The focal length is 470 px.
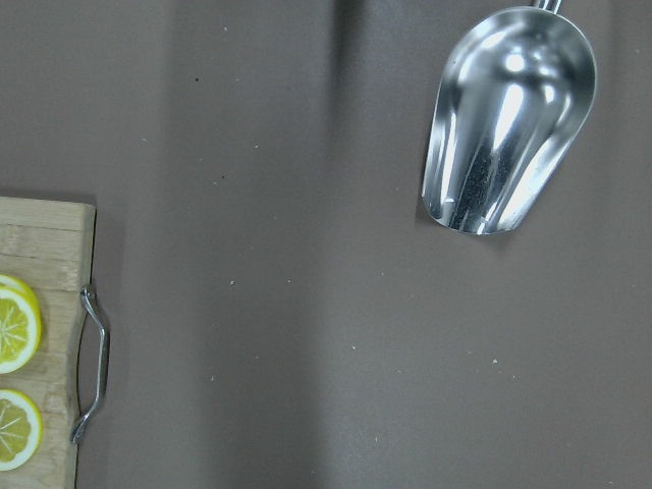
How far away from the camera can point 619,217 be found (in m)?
0.330

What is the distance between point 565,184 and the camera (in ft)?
1.092

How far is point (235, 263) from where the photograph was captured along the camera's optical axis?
34.7 cm

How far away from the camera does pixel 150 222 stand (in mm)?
351

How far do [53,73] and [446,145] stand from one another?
0.297 m

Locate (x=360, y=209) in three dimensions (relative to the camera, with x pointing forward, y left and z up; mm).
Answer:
(342, -24, 24)

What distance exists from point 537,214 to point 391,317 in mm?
126

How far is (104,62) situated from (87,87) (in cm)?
2.3

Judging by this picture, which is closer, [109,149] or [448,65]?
[448,65]

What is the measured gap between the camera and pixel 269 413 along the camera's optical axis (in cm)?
34.4

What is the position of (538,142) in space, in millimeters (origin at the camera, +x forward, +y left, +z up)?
(309, -139, 66)

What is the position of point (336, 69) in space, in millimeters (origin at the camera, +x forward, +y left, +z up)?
(344, -7, 126)

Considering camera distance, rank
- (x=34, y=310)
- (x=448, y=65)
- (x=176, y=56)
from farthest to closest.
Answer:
(x=176, y=56) > (x=34, y=310) > (x=448, y=65)

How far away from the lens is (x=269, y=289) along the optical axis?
0.345 metres

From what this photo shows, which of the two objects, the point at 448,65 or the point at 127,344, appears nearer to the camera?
the point at 448,65

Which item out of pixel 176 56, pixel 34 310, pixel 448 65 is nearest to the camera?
pixel 448 65

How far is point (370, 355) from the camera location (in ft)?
1.117

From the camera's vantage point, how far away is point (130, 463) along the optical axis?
0.350 meters

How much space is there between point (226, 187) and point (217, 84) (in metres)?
0.077

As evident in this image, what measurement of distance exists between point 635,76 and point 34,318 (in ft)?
1.482

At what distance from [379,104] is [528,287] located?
0.169m

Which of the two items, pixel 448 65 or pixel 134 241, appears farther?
pixel 134 241

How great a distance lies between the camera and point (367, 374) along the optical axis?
0.340m
